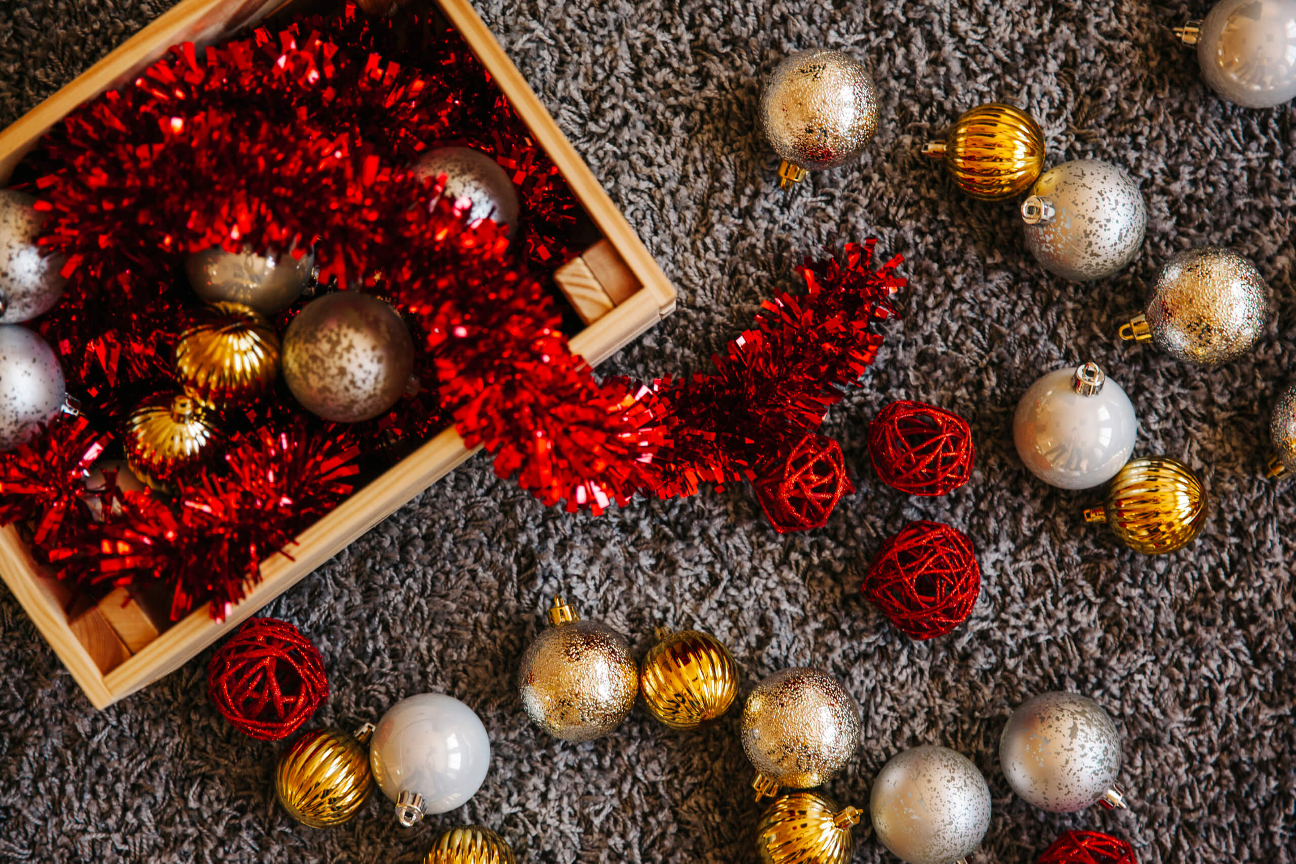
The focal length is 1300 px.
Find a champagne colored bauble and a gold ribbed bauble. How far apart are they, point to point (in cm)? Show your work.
Champagne colored bauble: at (1204, 307), depth ≈ 64.8 cm
Gold ribbed bauble: at (993, 152), depth ≈ 65.1 cm
Offset in the image plane ≈ 13.1 cm
Depth offset = 65.1 − 64.8 = 0.3 cm
Total distance = √(offset in the image plane² + depth offset²) = √(13.1² + 0.3²) = 13.1 cm
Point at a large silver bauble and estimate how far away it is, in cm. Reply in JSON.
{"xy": [1085, 219], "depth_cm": 64.4}
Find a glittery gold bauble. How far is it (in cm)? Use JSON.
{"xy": [577, 677], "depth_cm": 63.6}
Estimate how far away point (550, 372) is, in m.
0.535
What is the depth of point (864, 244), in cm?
67.3
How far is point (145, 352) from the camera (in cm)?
58.9
